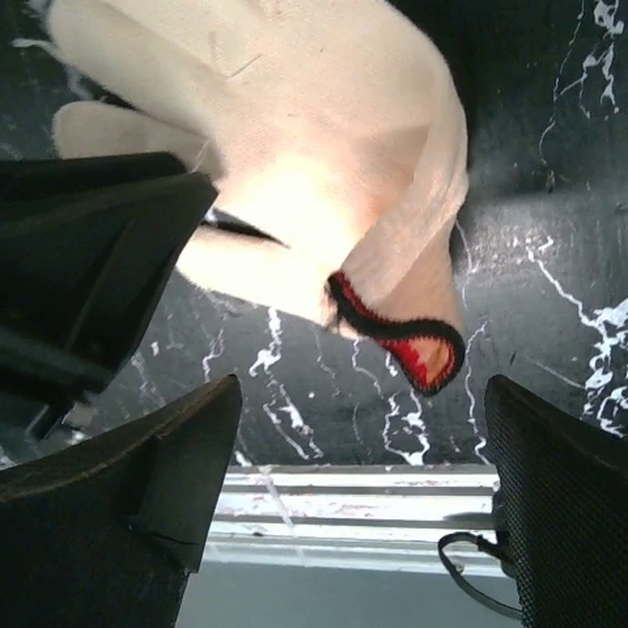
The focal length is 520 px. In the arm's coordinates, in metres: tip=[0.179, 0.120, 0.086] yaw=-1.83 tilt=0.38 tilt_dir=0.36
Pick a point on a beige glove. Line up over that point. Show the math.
Beige glove: at (315, 107)
Where the gripper would land: (377, 347)
Gap right in the picture: about -0.033 m
Gap up in the picture: about 0.064 m
Picture right, in the arm's axes = (cos(yaw), sin(yaw)) = (cos(-1.83), sin(-1.83)) = (-0.256, -0.967)
Picture up, in the arm's axes = (-sin(yaw), cos(yaw)) = (0.967, -0.256)
Move = gap right * picture right + gap up * picture up = -0.033 * (-0.256, -0.967) + 0.064 * (0.967, -0.256) = (0.070, 0.016) m
Goal = tip + move = (0.179, 0.120) + (0.070, 0.016) = (0.249, 0.136) m
Distance to move = sqrt(0.070^2 + 0.016^2) = 0.072 m
Lined up to begin with (within 0.02 m)? 0.072 >= 0.02, so no
